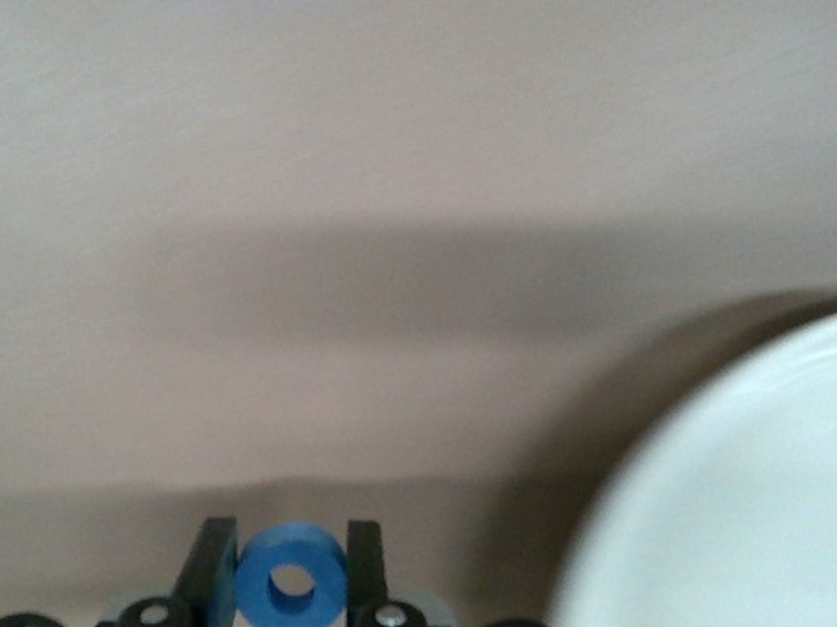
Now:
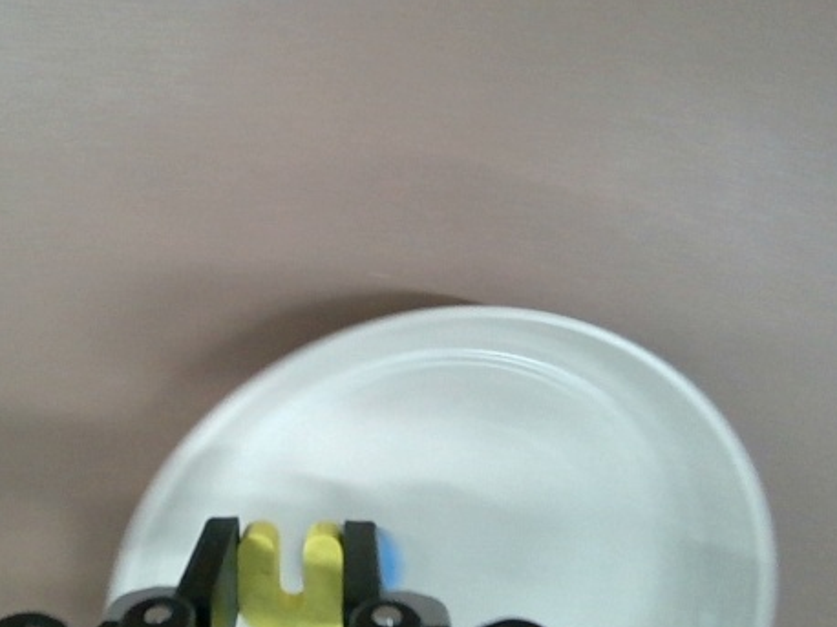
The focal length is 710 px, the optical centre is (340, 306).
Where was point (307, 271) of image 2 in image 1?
[647, 303]
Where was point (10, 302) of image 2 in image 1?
[346, 409]
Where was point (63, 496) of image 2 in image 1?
[433, 593]
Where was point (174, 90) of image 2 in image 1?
[474, 147]
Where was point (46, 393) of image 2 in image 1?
[399, 493]
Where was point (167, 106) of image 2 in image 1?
[470, 167]
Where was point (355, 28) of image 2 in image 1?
[653, 30]
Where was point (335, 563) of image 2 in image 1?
moved
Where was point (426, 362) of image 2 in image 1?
[803, 372]
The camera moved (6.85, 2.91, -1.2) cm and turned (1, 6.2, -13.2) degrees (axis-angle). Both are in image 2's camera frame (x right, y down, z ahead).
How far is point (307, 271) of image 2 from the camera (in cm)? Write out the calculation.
In image 1: (647, 303)
Lens distortion: small
Without the rotation = (647, 303) rotated by (-1, -6.2, 13.2) degrees = (552, 374)
Disparity in x = 552 − 307 = 245 px
Pixels from centre = 552 − 340 = 212 px
Depth = (focal length × move right − pixels from centre × move ahead) ÷ disparity = (710 × 6.85 − 212 × (-1.2)) ÷ 245 = (4863.5 − (-254.4)) ÷ 245 = 5117.9 ÷ 245 = 20.9 cm
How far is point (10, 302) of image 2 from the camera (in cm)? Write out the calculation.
In image 1: (346, 409)
Lens distortion: small
Without the rotation = (346, 409) rotated by (-1, -6.2, 13.2) degrees = (244, 412)
Disparity in x = 244 − 10 = 234 px
Pixels from centre = 244 − 340 = -96 px
Depth = (focal length × move right − pixels from centre × move ahead) ÷ disparity = (710 × 6.85 − (-96) × (-1.2)) ÷ 234 = (4863.5 − 115.2) ÷ 234 = 4748.3 ÷ 234 = 20.3 cm
